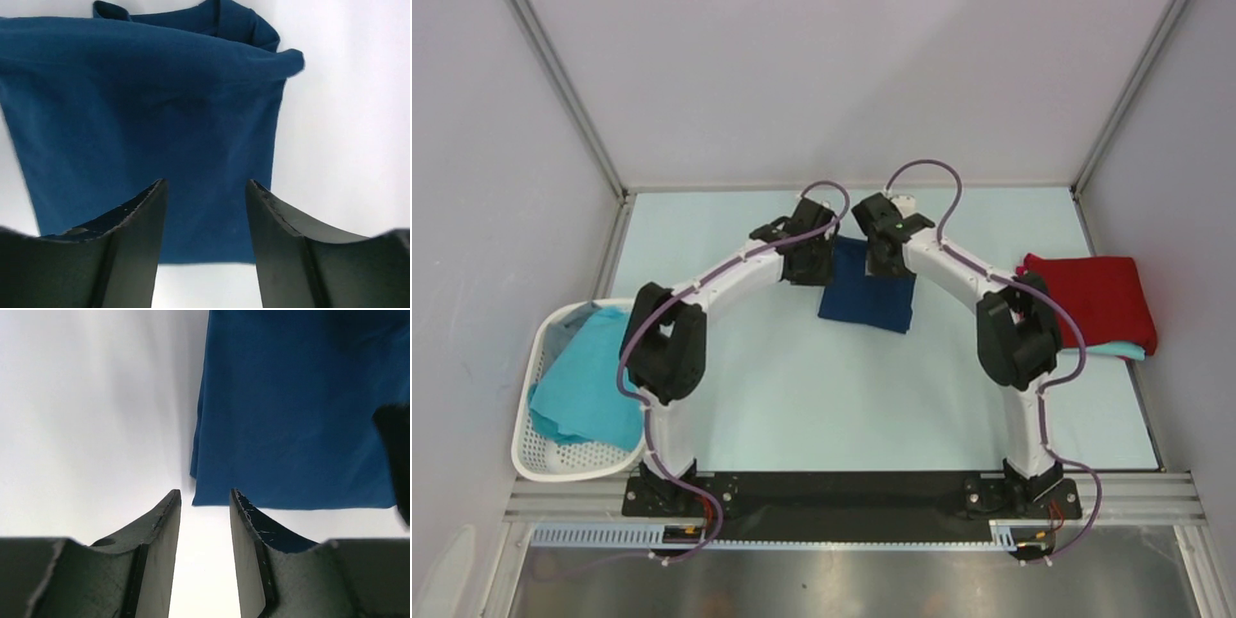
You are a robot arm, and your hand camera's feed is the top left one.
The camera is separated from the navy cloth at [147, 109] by seven inches.
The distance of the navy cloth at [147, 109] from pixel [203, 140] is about two inches.
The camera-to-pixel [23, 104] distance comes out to seven inches.
